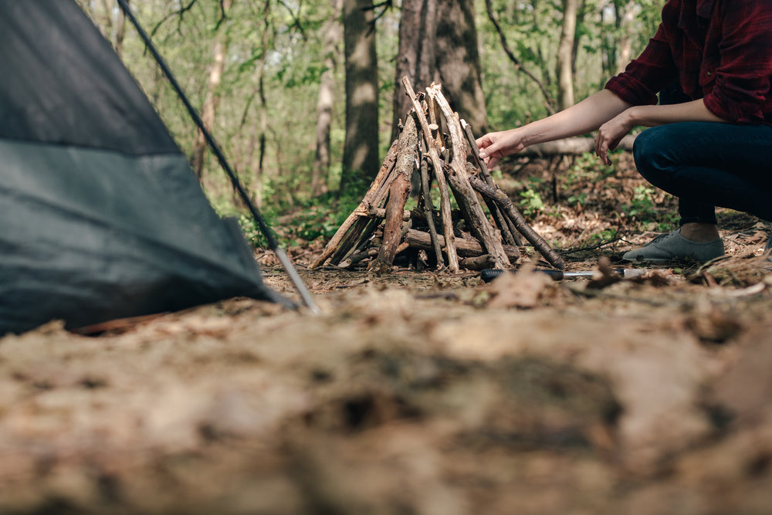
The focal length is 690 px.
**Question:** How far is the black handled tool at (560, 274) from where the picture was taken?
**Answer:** 147 cm.

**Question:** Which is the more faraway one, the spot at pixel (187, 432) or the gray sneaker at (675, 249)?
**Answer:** The gray sneaker at (675, 249).

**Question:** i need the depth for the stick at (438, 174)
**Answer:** 187 cm.

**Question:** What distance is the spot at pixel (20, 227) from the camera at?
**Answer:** 109 cm.

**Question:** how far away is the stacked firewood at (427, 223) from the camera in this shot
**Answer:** 193 cm.

